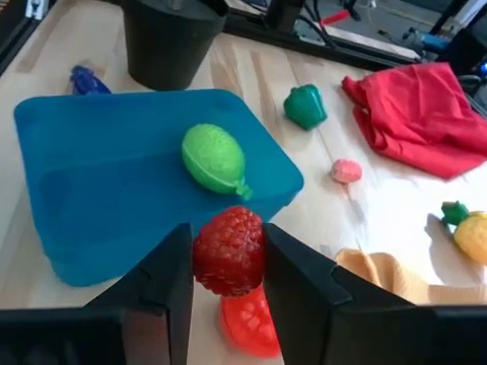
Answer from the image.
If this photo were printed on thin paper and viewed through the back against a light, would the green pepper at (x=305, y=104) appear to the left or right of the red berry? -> Left.
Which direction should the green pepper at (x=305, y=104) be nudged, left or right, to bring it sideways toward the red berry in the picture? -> Left.
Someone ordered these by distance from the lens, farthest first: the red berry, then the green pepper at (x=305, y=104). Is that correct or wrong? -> Wrong.
